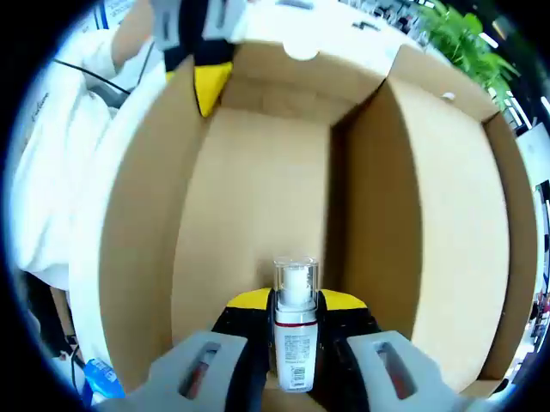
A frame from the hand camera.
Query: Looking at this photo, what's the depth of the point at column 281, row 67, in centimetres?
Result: 11.4cm
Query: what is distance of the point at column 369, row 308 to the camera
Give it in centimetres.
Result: 10.2cm
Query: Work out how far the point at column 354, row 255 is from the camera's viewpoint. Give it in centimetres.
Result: 13.6cm
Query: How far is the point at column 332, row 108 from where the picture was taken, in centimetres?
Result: 15.6cm
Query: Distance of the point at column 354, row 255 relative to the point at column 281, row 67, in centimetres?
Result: 16.5cm
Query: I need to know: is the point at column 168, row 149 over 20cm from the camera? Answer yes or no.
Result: no
